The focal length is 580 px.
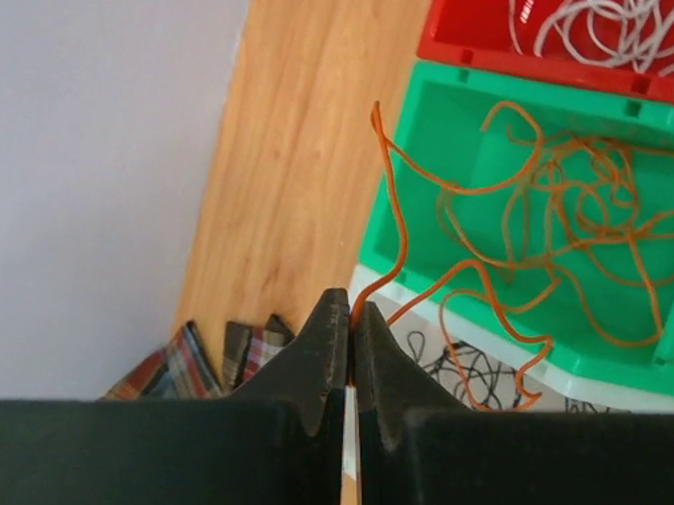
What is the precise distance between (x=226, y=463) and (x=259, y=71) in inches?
21.08

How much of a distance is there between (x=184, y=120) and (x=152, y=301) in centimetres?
19.1

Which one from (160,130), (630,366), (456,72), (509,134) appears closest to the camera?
(630,366)

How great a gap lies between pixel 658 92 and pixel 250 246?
1.252ft

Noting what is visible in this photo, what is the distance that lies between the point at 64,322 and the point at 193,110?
234mm

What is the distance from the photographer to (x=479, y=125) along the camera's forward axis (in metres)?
0.36

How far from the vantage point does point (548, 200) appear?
336 mm

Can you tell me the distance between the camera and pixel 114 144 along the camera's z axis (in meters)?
0.52

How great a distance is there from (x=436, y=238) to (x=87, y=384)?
0.42 metres

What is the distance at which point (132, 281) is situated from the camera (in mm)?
579

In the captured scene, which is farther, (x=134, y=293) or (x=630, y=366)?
(x=134, y=293)

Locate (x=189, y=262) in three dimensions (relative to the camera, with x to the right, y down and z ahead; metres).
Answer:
(-0.155, 0.010, 0.610)

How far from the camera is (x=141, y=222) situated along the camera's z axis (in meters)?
0.56

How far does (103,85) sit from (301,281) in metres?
0.24

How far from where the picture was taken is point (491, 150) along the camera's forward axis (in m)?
0.36

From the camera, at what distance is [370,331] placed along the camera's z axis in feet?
0.37

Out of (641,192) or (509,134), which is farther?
(509,134)

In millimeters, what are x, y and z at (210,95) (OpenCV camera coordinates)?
(-122, -153, 557)

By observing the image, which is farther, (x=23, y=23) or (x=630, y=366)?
(x=23, y=23)

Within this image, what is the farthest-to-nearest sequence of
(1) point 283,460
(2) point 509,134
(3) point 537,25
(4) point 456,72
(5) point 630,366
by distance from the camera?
(2) point 509,134 > (3) point 537,25 > (4) point 456,72 > (5) point 630,366 > (1) point 283,460

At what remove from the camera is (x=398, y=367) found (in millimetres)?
95

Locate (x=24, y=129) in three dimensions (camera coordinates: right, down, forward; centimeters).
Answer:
(-24.9, -9.8, 46.1)

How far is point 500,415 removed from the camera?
0.114 ft
